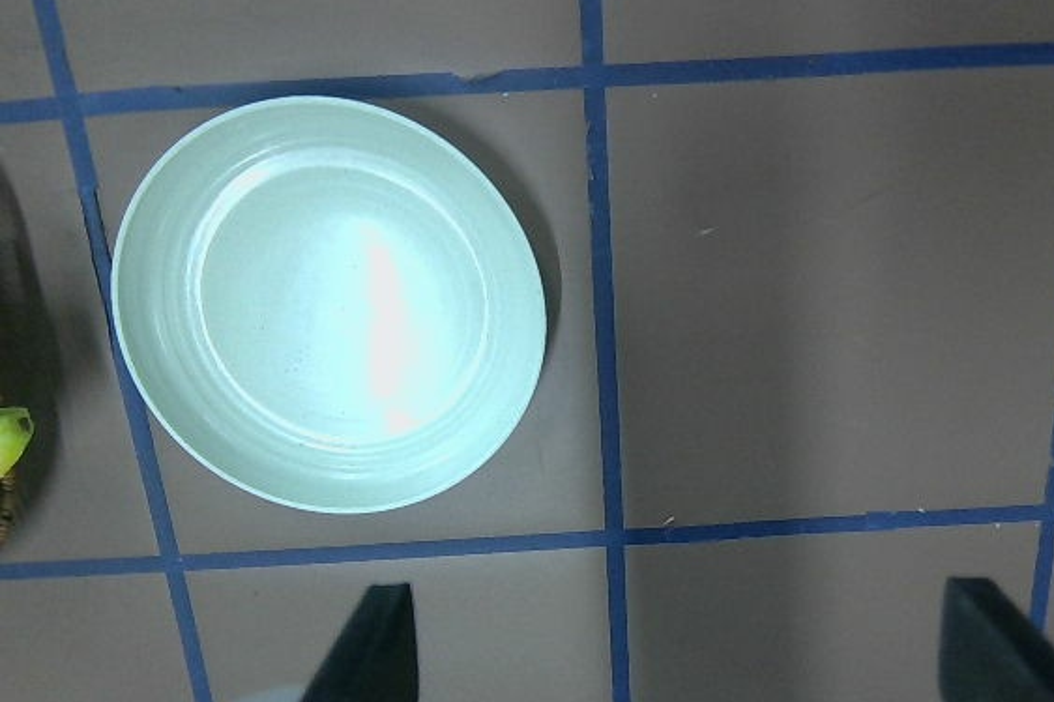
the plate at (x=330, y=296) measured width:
19.8 centimeters
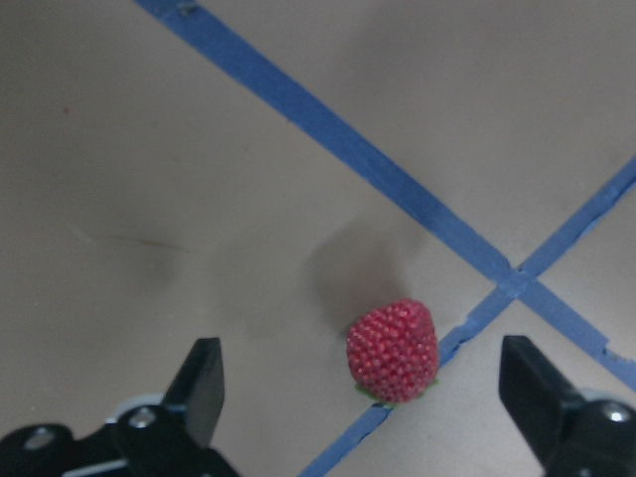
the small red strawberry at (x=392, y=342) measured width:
2.9 centimeters
